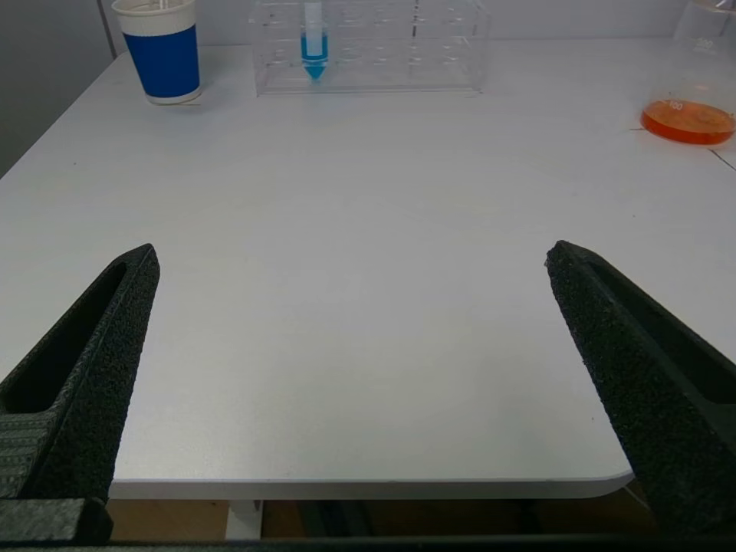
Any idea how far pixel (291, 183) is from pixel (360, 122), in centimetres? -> about 12.5 centimetres
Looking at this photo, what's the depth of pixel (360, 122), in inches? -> about 18.6 inches
